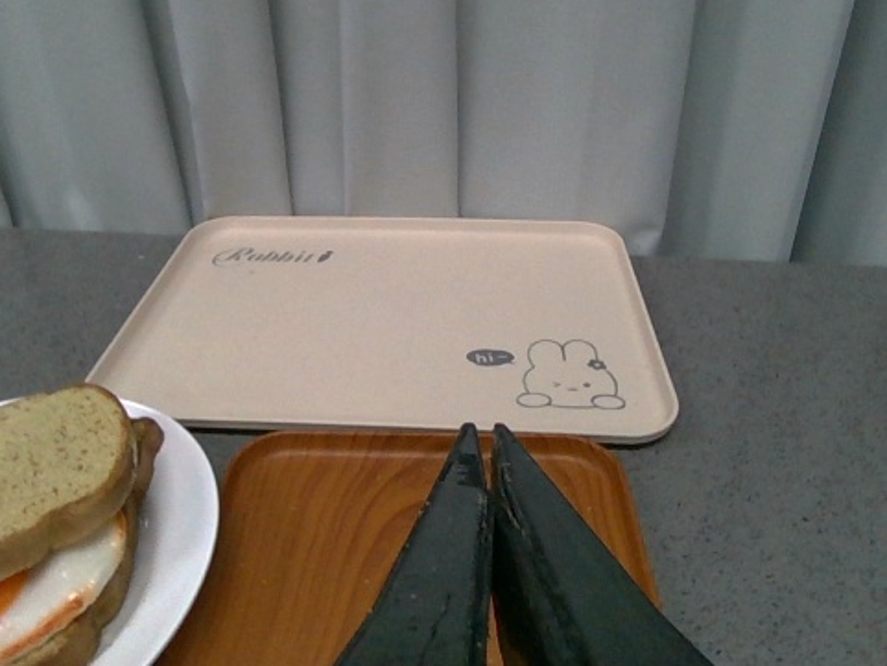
<question>In your own frame, how far and which ways do you need to move to touch the wooden tray at (x=314, y=565)?
A) 5.3 centimeters right / 23.8 centimeters down / 16.8 centimeters forward
B) 5.3 centimeters left / 23.8 centimeters down / 16.8 centimeters forward
C) 5.3 centimeters left / 23.8 centimeters up / 16.8 centimeters forward
D) 5.3 centimeters right / 23.8 centimeters up / 16.8 centimeters forward</question>
<answer>B</answer>
